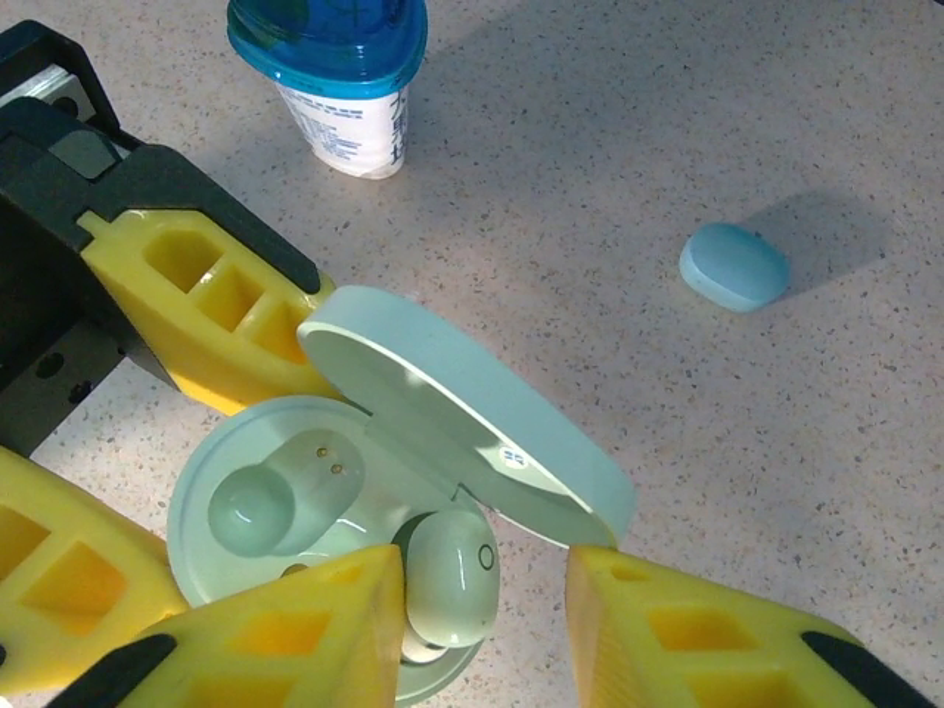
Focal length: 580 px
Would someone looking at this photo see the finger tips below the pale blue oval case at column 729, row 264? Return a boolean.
True.
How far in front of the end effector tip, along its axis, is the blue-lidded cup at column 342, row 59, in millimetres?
It's 235 mm.
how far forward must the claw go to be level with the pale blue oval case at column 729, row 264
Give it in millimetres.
The pale blue oval case at column 729, row 264: 247 mm.
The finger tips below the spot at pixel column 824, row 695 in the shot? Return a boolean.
False.
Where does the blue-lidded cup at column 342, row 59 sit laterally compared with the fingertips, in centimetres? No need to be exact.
About 6 cm left.
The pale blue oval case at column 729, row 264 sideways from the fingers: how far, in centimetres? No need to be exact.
Roughly 14 cm right.
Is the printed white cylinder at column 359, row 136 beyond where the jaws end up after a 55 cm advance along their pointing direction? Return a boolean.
False
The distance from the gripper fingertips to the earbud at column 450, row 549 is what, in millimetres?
Estimated at 6 mm.
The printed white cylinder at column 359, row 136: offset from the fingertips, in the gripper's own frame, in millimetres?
Move the gripper 66 mm left, 42 mm up and 269 mm forward.
